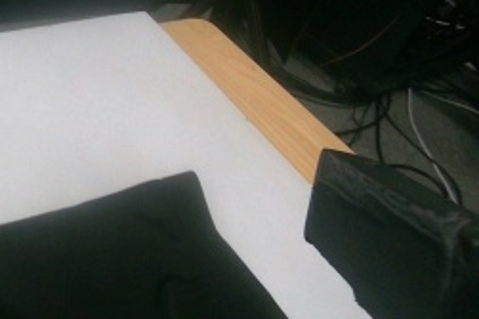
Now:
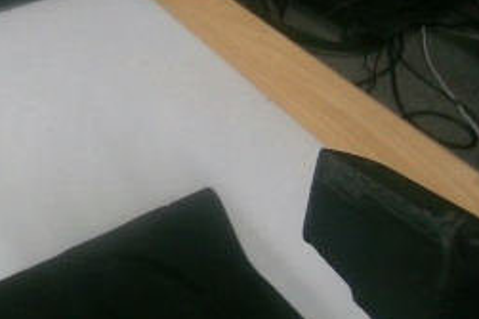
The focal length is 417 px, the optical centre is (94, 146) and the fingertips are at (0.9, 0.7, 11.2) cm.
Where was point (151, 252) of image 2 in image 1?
[142, 211]
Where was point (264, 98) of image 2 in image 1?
[243, 117]
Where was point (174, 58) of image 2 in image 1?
[177, 78]
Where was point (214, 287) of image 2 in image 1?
[186, 239]
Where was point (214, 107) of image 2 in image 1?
[203, 119]
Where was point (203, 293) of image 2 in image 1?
[177, 242]
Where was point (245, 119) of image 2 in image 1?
[226, 130]
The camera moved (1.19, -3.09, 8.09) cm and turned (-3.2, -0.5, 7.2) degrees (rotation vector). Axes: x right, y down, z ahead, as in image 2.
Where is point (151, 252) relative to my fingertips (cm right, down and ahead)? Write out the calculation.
In image 1: (142, 211)
Lens distortion: small
Corrected for the turn = (142, 211) rotated by (3.2, 0.5, -7.2) degrees = (152, 181)
Disparity in y = 181 - 252 = -71 px
Pixels from centre = 181 - 146 = 35 px
Depth = (focal length × move down - pixels from centre × move ahead) / disparity = (417 × (-3.09) - 35 × 8.09) / (-71) = (-1288.53 - 283.15) / (-71) = -1571.68 / (-71) = 22.1 cm
Right of the camera = (x - centre x) × depth / focal length = (151 - 94) × 22.1 / 417 = 3.0 cm
Down from the camera = (y - centre y) × depth / focal length = (252 - 146) × 22.1 / 417 = 5.6 cm
From the fingertips = (right, down, depth) - fingertips = (3.0, 5.6, 22.1) - (0.9, 0.7, 11.2) = (2.1, 4.9, 10.9) cm
Would closing now pinch that exact spot? no
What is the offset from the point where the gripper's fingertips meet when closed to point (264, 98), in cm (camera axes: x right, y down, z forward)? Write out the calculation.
In image 1: (243, 117)
Lens distortion: small
Corrected for the turn = (243, 117) rotated by (3.2, 0.5, -7.2) degrees = (242, 75)
Disparity in y = 75 - 98 = -23 px
Pixels from centre = 75 - 146 = -71 px
Depth = (focal length × move down - pixels from centre × move ahead) / disparity = (417 × (-3.09) - (-71) × 8.09) / (-23) = (-1288.53 - (-574.39)) / (-23) = -714.14 / (-23) = 31.0 cm
Right of the camera = (x - centre x) × depth / focal length = (264 - 94) × 31.0 / 417 = 12.6 cm
Down from the camera = (y - centre y) × depth / focal length = (98 - 146) × 31.0 / 417 = -3.6 cm
From the fingertips = (right, down, depth) - fingertips = (12.6, -3.6, 31.0) - (0.9, 0.7, 11.2) = (11.7, -4.3, 19.8) cm
Would closing now pinch that exact spot? no
